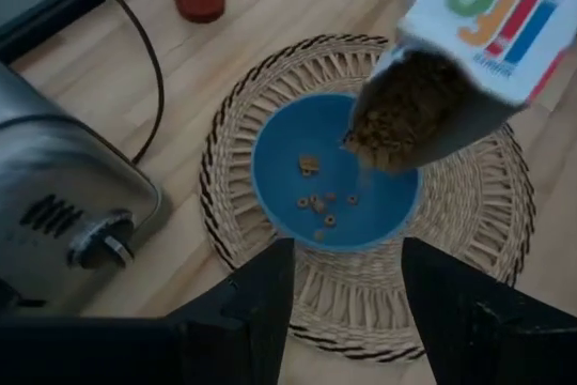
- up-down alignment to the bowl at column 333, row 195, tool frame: down: 0.068 m
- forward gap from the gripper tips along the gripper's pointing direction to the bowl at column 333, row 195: 0.244 m
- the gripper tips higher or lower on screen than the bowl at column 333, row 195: lower
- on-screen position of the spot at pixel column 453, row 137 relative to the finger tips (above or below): above
